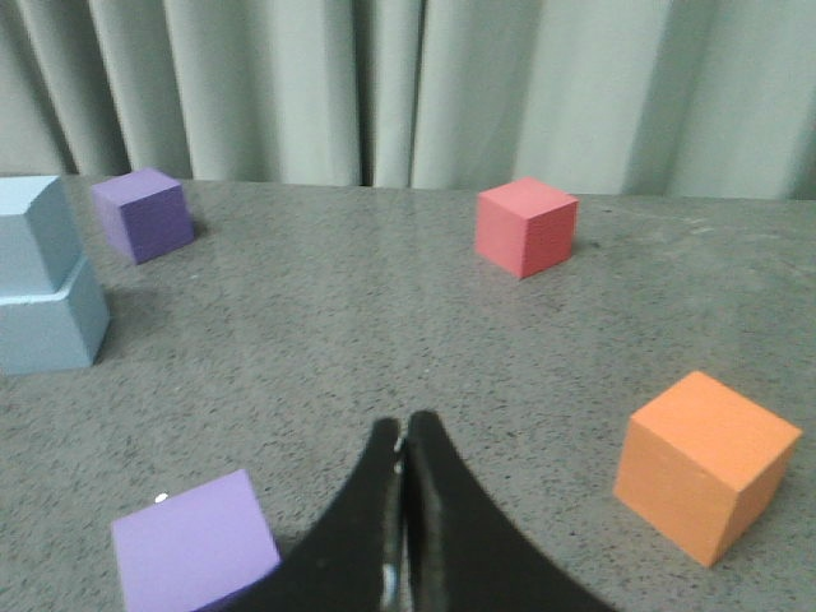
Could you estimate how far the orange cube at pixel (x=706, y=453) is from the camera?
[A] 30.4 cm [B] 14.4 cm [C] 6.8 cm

[A] 30.4 cm

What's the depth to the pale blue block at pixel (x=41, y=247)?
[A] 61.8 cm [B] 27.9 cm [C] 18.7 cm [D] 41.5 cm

[D] 41.5 cm

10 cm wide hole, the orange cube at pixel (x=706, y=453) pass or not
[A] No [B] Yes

[B] Yes

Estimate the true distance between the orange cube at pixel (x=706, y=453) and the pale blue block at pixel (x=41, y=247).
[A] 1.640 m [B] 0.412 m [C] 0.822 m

[B] 0.412 m

